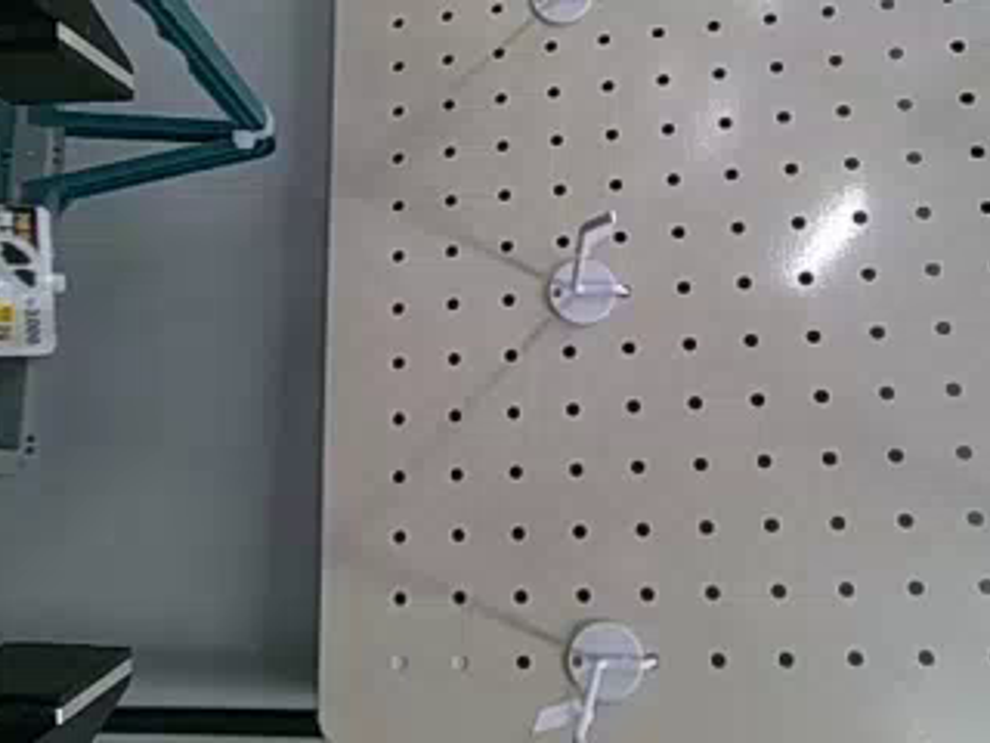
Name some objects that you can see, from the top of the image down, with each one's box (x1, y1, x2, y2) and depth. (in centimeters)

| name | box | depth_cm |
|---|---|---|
| white plastic hook | [548, 211, 631, 325] | 33.2 |
| white plastic hook | [535, 622, 659, 743] | 29.8 |

